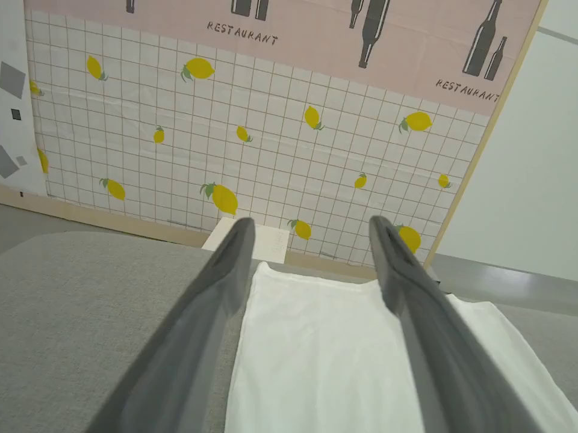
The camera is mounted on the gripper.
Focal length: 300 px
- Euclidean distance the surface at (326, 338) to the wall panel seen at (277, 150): 62.9 cm
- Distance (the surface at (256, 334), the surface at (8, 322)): 23.0 cm
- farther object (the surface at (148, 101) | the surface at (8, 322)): the surface at (148, 101)
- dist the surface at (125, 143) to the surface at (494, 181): 123.7 cm
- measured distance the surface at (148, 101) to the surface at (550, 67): 122.2 cm
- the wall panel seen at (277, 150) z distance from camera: 85.0 cm
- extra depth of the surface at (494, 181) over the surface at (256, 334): 72.9 cm
